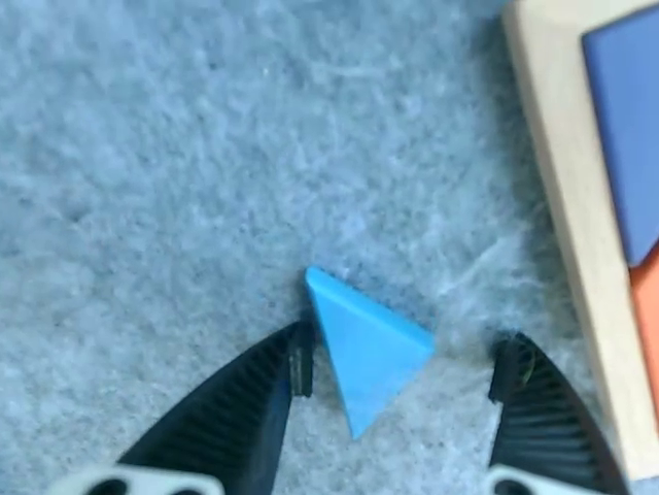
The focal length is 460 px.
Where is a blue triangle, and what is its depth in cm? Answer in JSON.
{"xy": [367, 345], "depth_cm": 10.6}
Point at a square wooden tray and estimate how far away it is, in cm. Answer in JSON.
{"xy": [552, 196], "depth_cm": 9.5}
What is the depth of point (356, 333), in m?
0.10
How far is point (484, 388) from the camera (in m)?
0.12
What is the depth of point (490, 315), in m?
0.11
